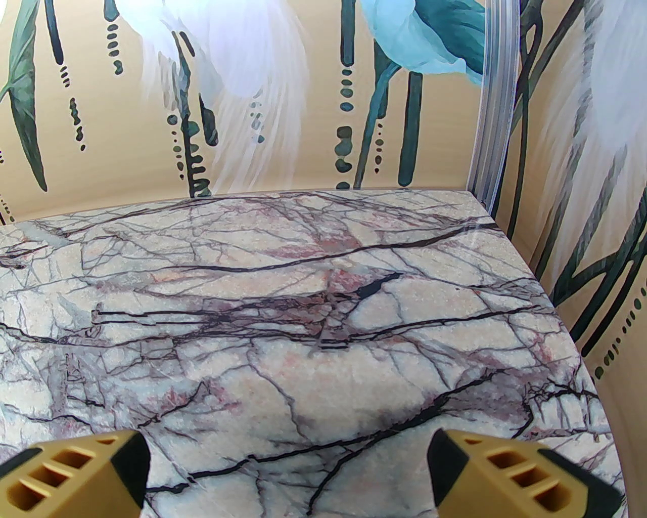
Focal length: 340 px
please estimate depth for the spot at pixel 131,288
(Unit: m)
0.290 m
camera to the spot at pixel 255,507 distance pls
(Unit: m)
0.146 m
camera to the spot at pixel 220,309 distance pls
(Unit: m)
0.267 m
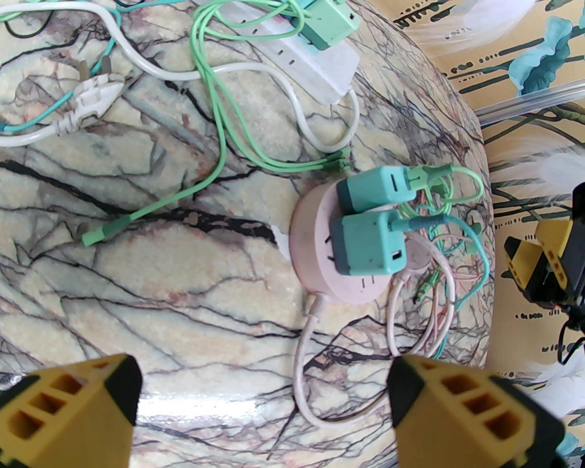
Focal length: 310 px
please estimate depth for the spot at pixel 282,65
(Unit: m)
0.239 m
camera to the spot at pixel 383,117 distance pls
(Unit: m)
0.326 m
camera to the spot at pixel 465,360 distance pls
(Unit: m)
0.413 m
